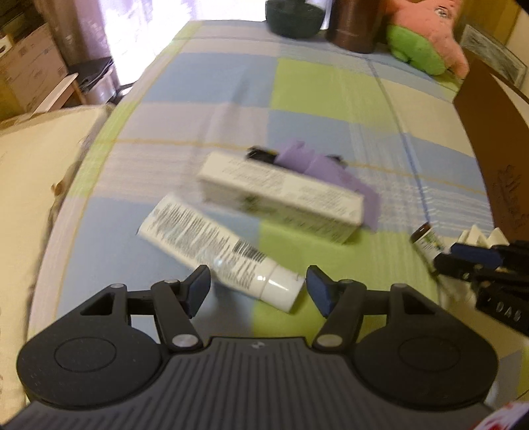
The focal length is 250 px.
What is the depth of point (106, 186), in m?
0.218
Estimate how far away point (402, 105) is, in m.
0.312
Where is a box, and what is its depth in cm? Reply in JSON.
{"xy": [260, 189], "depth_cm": 17.8}
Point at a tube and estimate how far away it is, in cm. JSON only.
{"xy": [175, 227], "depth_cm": 18.8}
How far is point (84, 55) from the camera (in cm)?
117.2
